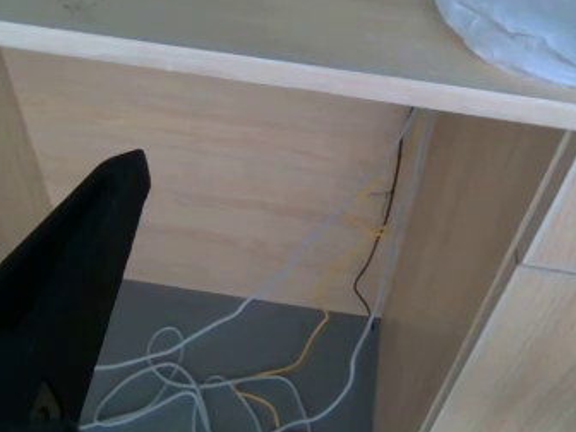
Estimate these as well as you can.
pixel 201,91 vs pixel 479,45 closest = pixel 479,45
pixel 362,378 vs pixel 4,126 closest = pixel 4,126
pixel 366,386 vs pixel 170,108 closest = pixel 170,108
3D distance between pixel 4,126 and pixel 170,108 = 283 mm
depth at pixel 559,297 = 444 mm
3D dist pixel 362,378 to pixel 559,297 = 811 mm
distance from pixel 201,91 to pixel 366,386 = 689 mm
